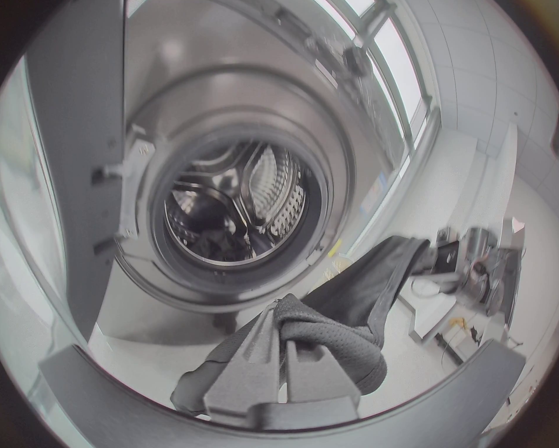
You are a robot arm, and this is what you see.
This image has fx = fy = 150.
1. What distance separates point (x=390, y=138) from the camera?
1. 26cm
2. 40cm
1
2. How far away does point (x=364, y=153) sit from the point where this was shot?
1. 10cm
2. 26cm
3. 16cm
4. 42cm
2
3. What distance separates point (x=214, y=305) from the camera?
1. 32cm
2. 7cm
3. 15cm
1
